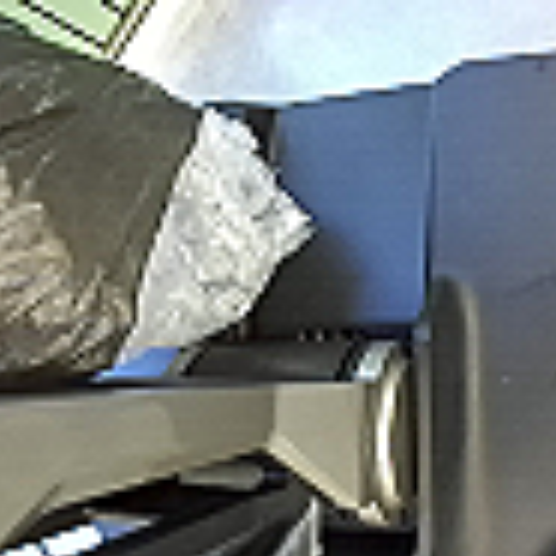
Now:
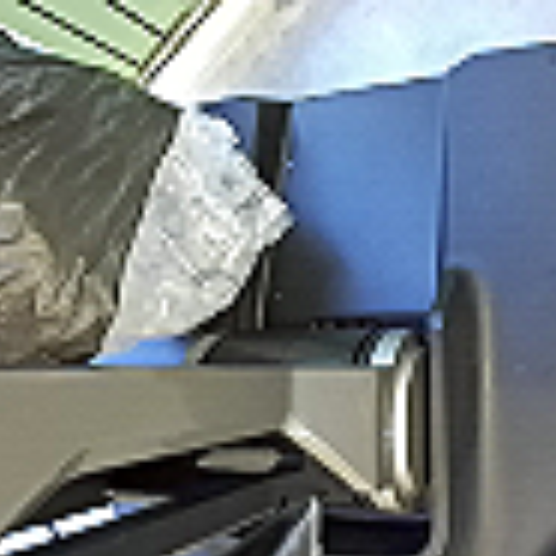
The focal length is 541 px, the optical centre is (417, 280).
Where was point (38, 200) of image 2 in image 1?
[59, 201]
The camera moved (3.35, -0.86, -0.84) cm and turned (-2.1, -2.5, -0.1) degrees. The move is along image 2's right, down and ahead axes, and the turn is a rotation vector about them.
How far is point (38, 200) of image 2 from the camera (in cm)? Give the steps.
Match in image 1: (59, 201)
Lens distortion: small
Corrected for the turn = (59, 201) rotated by (2.1, 2.5, 0.1) degrees = (90, 182)
Shift in x = 90 - 38 = 52 px
Pixels from centre = 90 - 417 = -327 px
Depth = (focal length * move right - pixels from centre * move ahead) / shift = (541 * 3.35 - (-327) * (-0.84)) / 52 = (1812.35 - 274.68) / 52 = 1537.67 / 52 = 29.6 cm
